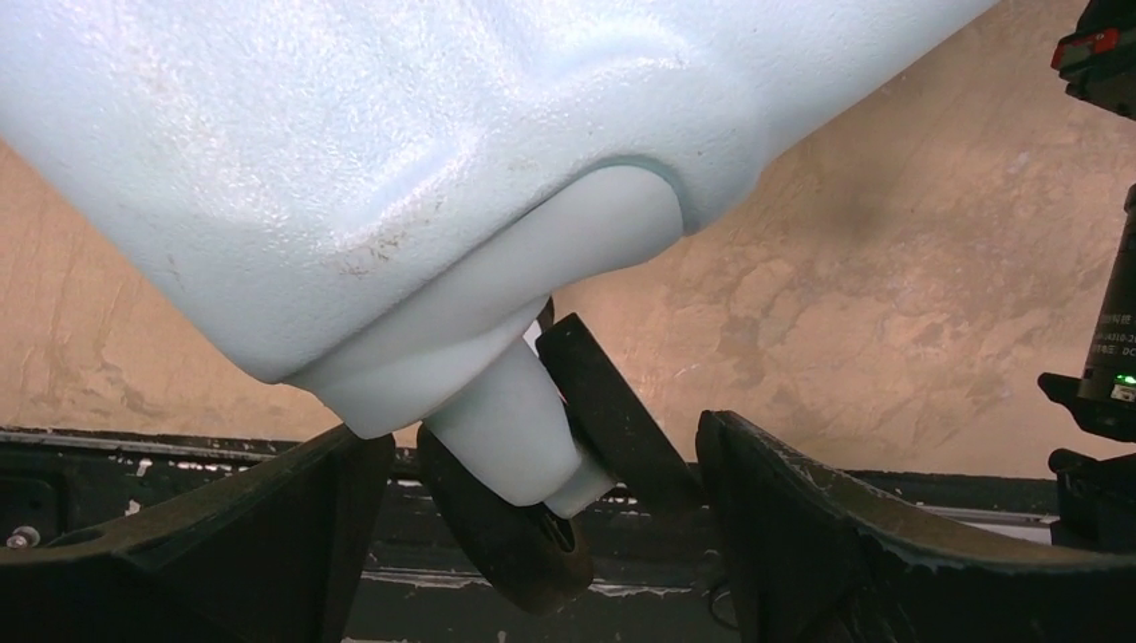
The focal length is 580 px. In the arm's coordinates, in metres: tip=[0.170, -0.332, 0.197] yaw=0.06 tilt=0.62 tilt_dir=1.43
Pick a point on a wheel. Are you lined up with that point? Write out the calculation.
Wheel: pixel (523, 545)
Going straight down, the gripper lands at: (546, 424)
Gap right in the picture ≈ -0.009 m
Gap up in the picture ≈ -0.011 m
Picture right, in the arm's axes = (cos(yaw), sin(yaw)) = (cos(0.06), sin(0.06)) = (0.998, 0.060)
Picture up, in the arm's axes = (-sin(yaw), cos(yaw)) = (-0.060, 0.998)
Move = gap right · picture right + gap up · picture up = -0.009 · (0.998, 0.060) + (-0.011) · (-0.060, 0.998) = (-0.008, -0.012) m
Goal = tip + move = (0.170, -0.332) + (-0.008, -0.012) = (0.162, -0.344) m
Length of the move = √((-0.008)² + (-0.012)²) = 0.014 m
Lined up (within 0.02 m)? 0.014 < 0.02, so yes
